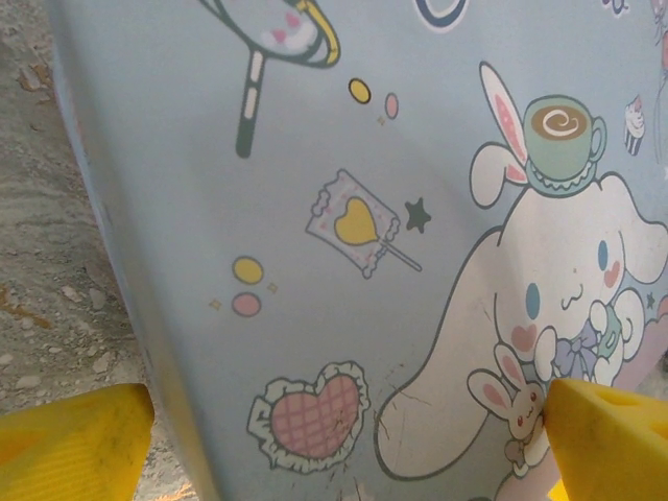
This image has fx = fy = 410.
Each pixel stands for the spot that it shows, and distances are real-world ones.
Work out how far point [356, 94] is from point [577, 200].

66 mm

Work out how far point [82, 375] is from point [436, 278].

93 mm

Work out how far point [570, 311] is from point [128, 466].

104 mm

Distance of point [570, 311] from the lens?

99 mm

Tell me: point [356, 94] or point [82, 375], which is nearer the camera?

point [356, 94]

I'd like the distance from the camera to point [436, 278].

77 mm

Does point [577, 200] lie farther from the camera than point [431, 175]? Write 1 for yes and 0 for no.

1

Could you estimate how far point [128, 466] is from the camera?

82 mm

